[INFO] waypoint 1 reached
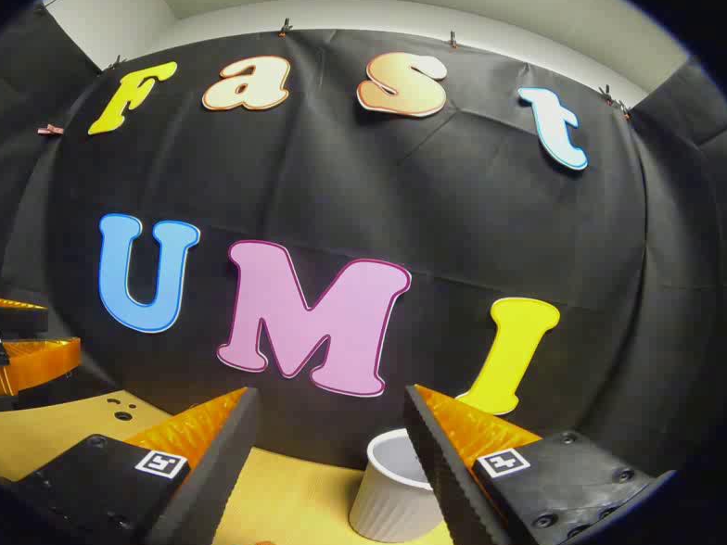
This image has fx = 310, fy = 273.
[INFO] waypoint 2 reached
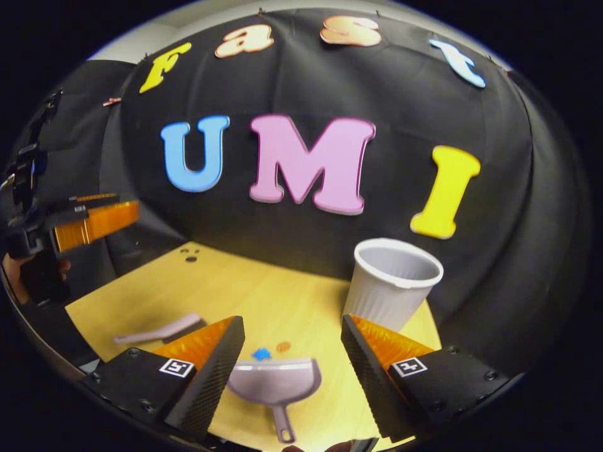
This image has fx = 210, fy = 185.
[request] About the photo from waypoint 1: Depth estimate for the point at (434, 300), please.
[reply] Depth: 47.7 cm.
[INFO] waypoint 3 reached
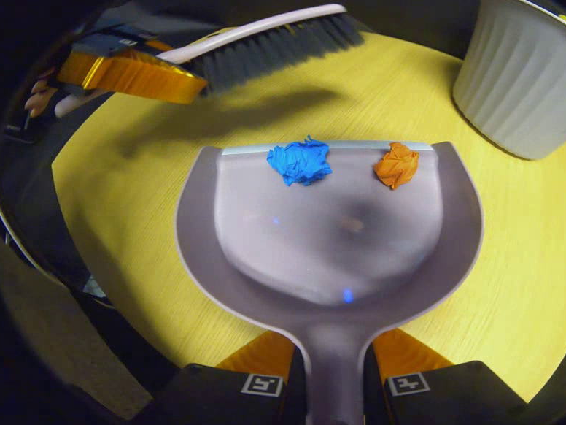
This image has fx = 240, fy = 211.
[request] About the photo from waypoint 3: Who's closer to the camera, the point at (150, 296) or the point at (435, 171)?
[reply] The point at (435, 171) is the nearer one.
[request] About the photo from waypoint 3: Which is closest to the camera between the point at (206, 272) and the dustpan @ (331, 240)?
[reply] I'd say the point at (206, 272).
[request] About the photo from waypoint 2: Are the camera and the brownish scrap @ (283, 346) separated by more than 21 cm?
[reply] yes
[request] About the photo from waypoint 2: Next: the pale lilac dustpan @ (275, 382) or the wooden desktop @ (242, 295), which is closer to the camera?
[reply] The pale lilac dustpan, by the look of it.
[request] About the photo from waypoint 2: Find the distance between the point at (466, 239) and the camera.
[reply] The depth is 45.6 cm.
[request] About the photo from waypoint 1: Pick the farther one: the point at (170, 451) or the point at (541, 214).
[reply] Probably the point at (541, 214).
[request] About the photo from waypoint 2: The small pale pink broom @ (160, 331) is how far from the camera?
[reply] Its depth is about 32.0 cm.
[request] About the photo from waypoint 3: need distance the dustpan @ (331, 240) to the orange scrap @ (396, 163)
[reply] 8.6 cm or so.
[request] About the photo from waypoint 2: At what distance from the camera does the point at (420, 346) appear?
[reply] Looks like 7.9 cm.
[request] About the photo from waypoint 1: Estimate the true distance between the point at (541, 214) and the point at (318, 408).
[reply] 57.9 cm or so.
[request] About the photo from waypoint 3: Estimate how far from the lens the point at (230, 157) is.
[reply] Depth: 20.9 cm.
